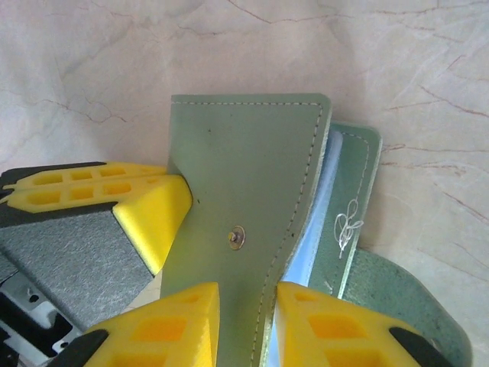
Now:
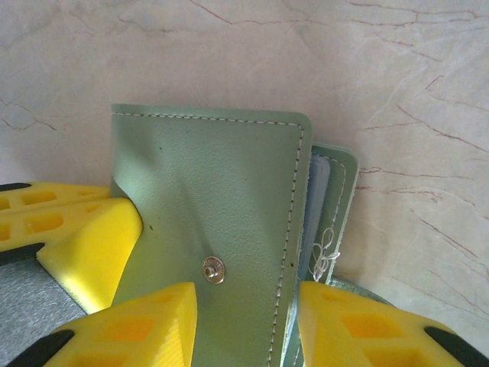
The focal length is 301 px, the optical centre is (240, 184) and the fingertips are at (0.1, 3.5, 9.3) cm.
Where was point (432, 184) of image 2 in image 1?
[456, 158]
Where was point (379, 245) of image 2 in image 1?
[404, 217]
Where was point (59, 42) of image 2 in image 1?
[131, 49]
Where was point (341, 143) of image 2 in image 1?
[367, 122]
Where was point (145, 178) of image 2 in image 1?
[195, 157]
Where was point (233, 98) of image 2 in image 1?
[271, 87]
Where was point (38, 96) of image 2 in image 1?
[114, 94]
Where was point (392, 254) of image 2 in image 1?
[416, 226]
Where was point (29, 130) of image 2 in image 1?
[106, 122]
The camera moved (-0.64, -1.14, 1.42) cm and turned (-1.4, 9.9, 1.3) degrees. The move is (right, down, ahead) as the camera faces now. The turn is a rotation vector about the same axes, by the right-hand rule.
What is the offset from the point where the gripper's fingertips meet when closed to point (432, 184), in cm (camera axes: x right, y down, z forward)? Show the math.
In image 1: (456, 158)
Lens distortion: small
Without the rotation = (456, 158) rotated by (1.4, -9.9, -1.3) degrees = (385, 150)
Disparity in x = 385 − 432 = -47 px
Pixels from centre = 385 − 240 = 145 px
Depth = (focal length × move right − pixels from centre × move ahead) ÷ disparity = (301 × (-0.64) − 145 × 1.42) ÷ (-47) = (-192.64 − 205.9) ÷ (-47) = -398.54 ÷ (-47) = 8.5 cm
Right of the camera = (x − centre x) × depth ÷ focal length = (432 − 240) × 8.5 ÷ 301 = 5.4 cm
Down from the camera = (y − centre y) × depth ÷ focal length = (184 − 184) × 8.5 ÷ 301 = 0.0 cm
Offset = (right, down, depth) − fingertips = (5.4, 0.0, 8.5) − (0.1, 3.5, 9.3) = (5.3, -3.5, -0.8) cm
Between the fingers? no
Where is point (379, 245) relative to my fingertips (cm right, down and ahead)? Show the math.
In image 1: (404, 217)
Lens distortion: small
Without the rotation = (404, 217) rotated by (1.4, -9.9, -1.3) degrees = (342, 205)
Disparity in y = 205 − 245 = -40 px
Pixels from centre = 205 − 184 = 21 px
Depth = (focal length × move down − pixels from centre × move ahead) ÷ disparity = (301 × (-1.14) − 21 × 1.42) ÷ (-40) = (-343.14 − 29.82) ÷ (-40) = -372.96 ÷ (-40) = 9.3 cm
Right of the camera = (x − centre x) × depth ÷ focal length = (379 − 240) × 9.3 ÷ 301 = 4.3 cm
Down from the camera = (y − centre y) × depth ÷ focal length = (245 − 184) × 9.3 ÷ 301 = 1.9 cm
Offset = (right, down, depth) − fingertips = (4.3, 1.9, 9.3) − (0.1, 3.5, 9.3) = (4.2, -1.6, 0.0) cm
Between the fingers? maybe
